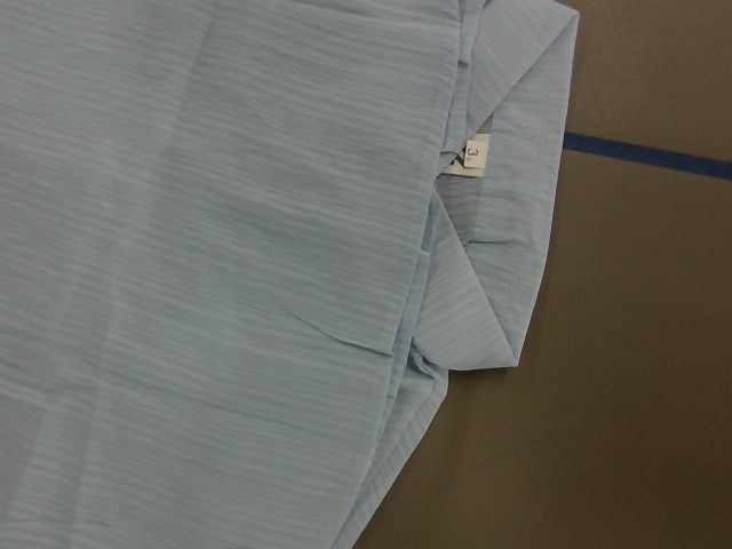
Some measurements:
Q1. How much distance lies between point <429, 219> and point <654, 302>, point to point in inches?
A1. 5.1 inches

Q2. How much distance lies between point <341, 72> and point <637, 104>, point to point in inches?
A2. 6.6 inches

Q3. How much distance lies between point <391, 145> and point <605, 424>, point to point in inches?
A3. 7.5 inches

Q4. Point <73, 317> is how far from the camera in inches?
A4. 11.6 inches

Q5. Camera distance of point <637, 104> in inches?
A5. 11.6 inches

